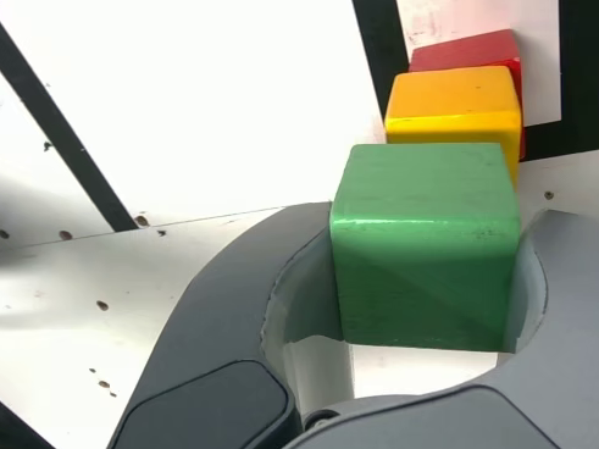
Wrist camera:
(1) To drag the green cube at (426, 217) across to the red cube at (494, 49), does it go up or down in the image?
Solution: up
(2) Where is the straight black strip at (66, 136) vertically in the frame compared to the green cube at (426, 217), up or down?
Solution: up
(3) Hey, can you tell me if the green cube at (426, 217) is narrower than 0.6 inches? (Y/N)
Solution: N
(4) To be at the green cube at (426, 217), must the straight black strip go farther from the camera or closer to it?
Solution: closer
